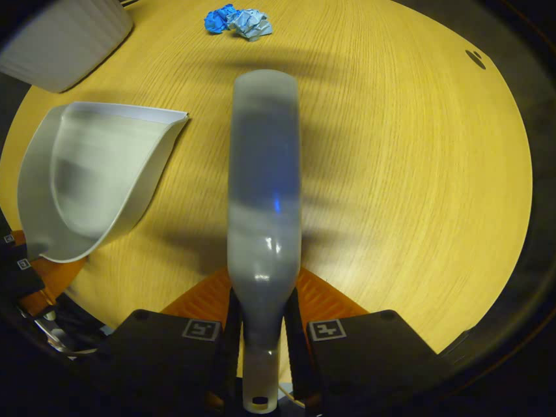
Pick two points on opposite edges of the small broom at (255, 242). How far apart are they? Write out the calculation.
True size: about 3.7 cm
Edge pixels: (227, 242), (301, 242)
Apparent size = 301 - 227 = 74 px
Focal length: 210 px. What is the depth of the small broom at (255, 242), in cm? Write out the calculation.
Depth = focal length * true size / apparent size = 210 * 3.7 / 74 = 10.5 cm
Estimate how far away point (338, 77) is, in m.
0.141
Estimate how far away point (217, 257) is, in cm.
14.0
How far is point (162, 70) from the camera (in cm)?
15.8
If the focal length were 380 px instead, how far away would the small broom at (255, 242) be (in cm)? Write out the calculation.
Depth = focal length * true size / apparent size = 380 * 3.7 / 74 = 19.0 cm
